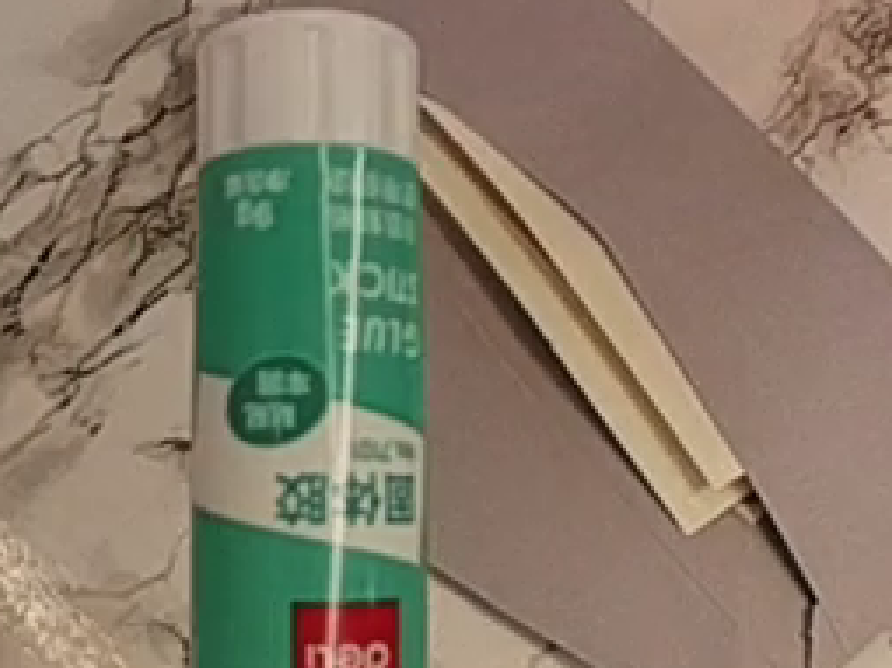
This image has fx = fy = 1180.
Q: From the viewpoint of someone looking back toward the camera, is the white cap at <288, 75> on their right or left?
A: right
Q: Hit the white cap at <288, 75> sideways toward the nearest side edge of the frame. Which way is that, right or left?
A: left
